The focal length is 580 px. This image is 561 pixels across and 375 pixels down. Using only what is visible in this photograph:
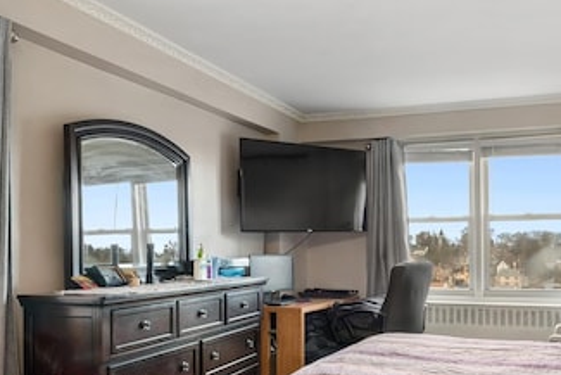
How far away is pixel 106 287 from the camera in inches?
129

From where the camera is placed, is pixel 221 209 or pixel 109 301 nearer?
pixel 109 301

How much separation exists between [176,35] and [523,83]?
2.64 meters

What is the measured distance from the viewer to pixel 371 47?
3821 millimetres

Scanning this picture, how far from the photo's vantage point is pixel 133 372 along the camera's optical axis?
2.92 m

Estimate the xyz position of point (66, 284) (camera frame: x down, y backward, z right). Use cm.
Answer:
(52, -324, -112)

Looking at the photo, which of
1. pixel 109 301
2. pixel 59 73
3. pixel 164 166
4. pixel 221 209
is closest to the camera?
pixel 109 301

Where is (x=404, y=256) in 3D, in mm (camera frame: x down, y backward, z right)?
(659, -5394, 1193)

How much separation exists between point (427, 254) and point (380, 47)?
2.46 metres

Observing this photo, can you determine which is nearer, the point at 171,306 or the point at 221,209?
the point at 171,306

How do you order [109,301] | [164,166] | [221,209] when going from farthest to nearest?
[221,209] → [164,166] → [109,301]

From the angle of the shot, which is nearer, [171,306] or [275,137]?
[171,306]

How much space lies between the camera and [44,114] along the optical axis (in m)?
3.28

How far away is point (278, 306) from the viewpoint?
4.38m

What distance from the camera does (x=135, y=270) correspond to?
145 inches

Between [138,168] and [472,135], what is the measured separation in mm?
3069

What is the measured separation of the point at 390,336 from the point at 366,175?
2.38m

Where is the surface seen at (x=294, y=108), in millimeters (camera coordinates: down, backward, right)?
(-739, -5611, 154)

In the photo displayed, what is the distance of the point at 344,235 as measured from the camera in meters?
5.75

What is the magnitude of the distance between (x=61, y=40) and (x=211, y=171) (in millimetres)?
1760

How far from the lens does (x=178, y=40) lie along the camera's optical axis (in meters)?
3.88

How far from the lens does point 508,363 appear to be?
264 centimetres

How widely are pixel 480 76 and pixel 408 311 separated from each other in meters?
1.87
